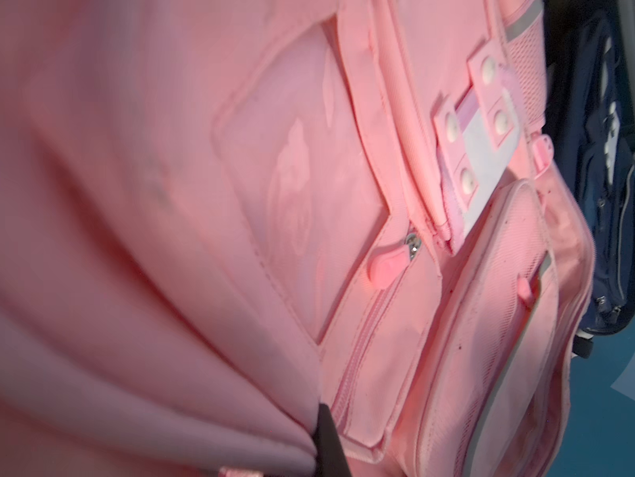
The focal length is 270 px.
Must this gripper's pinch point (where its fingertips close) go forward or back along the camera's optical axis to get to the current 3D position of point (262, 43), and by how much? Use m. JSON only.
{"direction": "back", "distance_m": 0.026}

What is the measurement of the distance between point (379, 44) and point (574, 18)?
1.384ft

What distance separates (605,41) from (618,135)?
151 mm

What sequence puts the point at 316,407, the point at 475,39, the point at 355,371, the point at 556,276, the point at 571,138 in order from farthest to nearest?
the point at 571,138, the point at 556,276, the point at 475,39, the point at 355,371, the point at 316,407

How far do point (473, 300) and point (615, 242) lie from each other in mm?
411

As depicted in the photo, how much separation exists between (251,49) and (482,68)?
13.4 cm

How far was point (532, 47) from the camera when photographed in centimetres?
18.2

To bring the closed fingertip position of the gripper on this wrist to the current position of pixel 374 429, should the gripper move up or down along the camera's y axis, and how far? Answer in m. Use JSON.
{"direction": "down", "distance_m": 0.034}

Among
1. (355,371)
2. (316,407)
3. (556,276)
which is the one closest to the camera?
(316,407)

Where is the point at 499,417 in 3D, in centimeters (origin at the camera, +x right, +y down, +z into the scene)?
(12.7, 11.7, 18.9)

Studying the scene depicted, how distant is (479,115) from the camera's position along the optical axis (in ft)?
0.48

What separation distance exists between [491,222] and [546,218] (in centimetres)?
10.7

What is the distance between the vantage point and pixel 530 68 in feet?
0.60

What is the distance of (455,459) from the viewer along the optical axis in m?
0.17

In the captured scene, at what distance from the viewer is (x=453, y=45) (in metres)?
0.13

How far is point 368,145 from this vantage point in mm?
107

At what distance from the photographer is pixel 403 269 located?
12.6cm

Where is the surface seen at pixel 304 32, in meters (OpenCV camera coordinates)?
(-0.004, -0.057, 0.081)

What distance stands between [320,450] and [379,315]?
0.06 m

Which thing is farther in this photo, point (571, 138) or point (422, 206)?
point (571, 138)

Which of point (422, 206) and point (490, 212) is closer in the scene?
point (422, 206)

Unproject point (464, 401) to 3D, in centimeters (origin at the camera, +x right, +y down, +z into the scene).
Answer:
(9.0, 9.4, 16.6)

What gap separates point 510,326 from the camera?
19.2cm

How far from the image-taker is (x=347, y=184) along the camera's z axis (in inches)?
4.14

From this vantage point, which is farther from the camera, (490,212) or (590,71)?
(590,71)

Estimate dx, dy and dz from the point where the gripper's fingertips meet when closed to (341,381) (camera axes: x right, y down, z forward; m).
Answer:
(0.015, 0.006, 0.022)

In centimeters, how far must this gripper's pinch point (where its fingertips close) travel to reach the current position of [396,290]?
6.1
